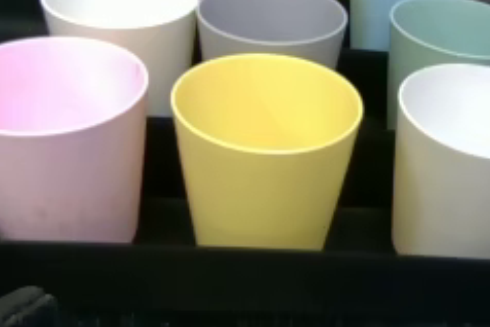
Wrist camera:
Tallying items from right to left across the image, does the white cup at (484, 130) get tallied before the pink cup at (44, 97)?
Yes
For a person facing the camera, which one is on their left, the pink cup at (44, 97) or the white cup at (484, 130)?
The white cup
